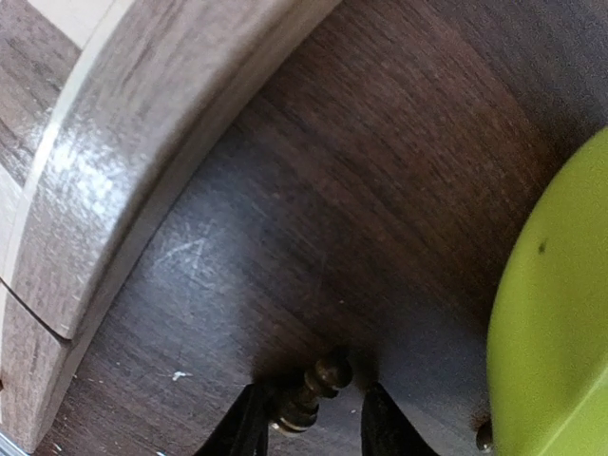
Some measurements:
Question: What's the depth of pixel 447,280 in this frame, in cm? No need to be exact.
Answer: about 8 centimeters

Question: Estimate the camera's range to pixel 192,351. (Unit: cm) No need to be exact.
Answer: about 9 centimeters

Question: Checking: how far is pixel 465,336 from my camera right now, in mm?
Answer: about 84 millimeters

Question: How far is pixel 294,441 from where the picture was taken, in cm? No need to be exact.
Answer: about 10 centimeters

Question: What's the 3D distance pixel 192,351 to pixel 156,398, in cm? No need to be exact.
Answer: about 3 centimeters

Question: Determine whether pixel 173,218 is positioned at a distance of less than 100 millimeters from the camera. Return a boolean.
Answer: true

